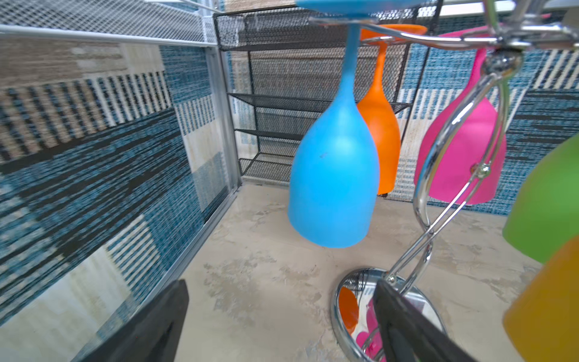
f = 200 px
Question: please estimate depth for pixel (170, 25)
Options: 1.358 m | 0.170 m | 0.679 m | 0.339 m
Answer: 0.339 m

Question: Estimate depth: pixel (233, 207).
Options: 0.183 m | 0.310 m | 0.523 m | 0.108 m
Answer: 0.523 m

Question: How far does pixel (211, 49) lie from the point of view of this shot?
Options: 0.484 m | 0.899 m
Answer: 0.484 m

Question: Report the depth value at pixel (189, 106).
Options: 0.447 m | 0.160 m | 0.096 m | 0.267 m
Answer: 0.447 m

